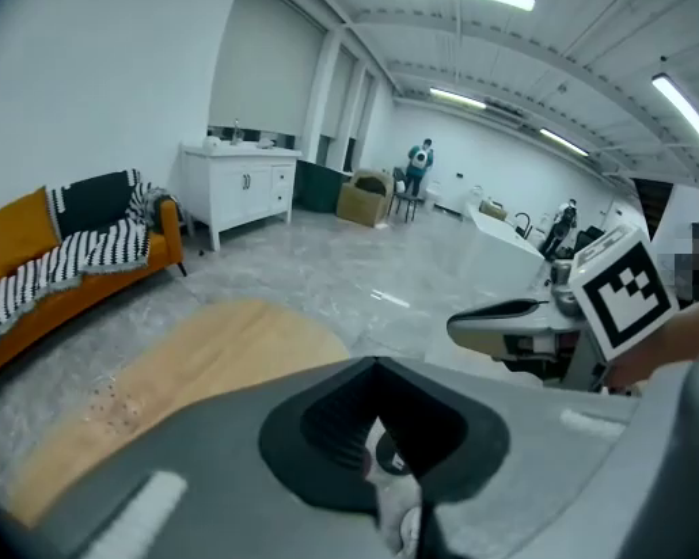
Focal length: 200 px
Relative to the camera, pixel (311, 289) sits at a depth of 4.8 ft.
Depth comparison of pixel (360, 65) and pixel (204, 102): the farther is pixel (360, 65).
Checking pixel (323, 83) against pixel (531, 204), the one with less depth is pixel (323, 83).
